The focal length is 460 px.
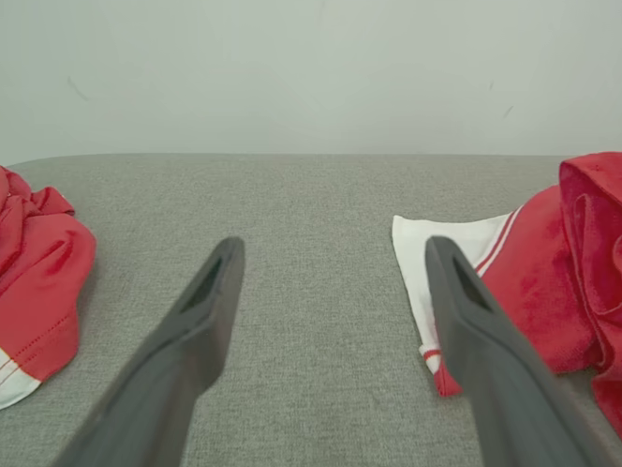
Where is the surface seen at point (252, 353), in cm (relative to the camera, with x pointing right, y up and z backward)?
(-2.9, -5.9, -23.3)

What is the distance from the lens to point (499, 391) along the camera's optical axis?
0.068m

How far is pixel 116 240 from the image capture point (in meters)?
0.312

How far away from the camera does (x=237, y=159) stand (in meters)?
0.433

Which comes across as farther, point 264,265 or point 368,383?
point 264,265

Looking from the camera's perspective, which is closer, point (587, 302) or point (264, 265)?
point (587, 302)

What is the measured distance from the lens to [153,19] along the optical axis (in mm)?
530

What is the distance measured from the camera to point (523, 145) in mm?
635

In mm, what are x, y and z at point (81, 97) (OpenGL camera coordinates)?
(-290, 173, -575)

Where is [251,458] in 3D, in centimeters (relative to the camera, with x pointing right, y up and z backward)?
(-2.5, -9.2, -19.4)

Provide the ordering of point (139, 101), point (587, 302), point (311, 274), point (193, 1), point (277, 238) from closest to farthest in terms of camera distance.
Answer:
point (587, 302) < point (311, 274) < point (277, 238) < point (193, 1) < point (139, 101)

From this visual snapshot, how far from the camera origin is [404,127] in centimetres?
61.4

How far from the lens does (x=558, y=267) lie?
0.739 feet

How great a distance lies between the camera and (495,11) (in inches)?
21.14

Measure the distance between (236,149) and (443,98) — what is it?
11.22 inches

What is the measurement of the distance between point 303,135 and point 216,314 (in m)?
0.549

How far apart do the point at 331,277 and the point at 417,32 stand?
1.318 ft

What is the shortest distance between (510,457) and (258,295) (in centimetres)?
21.0

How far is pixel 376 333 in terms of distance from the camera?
9.56 inches

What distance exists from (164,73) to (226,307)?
0.545m

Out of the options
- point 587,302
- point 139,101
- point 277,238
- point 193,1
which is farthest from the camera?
point 139,101

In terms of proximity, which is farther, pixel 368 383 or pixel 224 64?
pixel 224 64

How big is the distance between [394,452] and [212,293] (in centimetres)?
14.3
